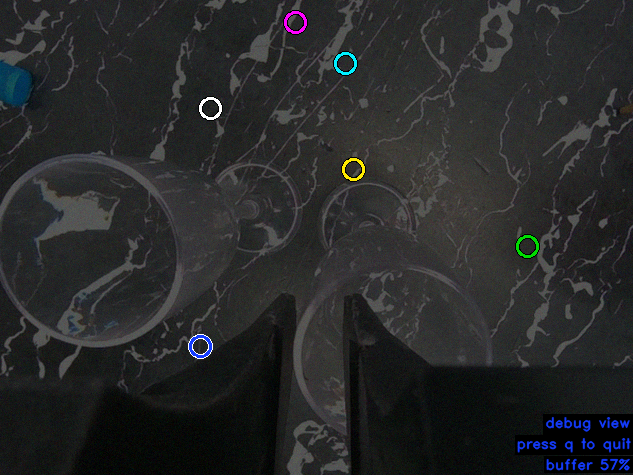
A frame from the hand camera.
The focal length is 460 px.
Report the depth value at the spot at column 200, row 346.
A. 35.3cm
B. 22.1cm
A
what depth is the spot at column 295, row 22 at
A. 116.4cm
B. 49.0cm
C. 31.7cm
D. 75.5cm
C
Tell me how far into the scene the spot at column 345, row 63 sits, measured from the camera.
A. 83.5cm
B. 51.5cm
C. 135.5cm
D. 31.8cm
D
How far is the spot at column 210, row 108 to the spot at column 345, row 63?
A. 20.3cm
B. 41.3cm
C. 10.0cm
C
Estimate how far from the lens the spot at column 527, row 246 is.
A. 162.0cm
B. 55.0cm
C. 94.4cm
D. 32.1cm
D
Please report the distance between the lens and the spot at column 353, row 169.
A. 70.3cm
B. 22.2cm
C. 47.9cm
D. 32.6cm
D
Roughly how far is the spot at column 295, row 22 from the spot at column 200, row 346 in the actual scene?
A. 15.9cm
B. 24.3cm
B
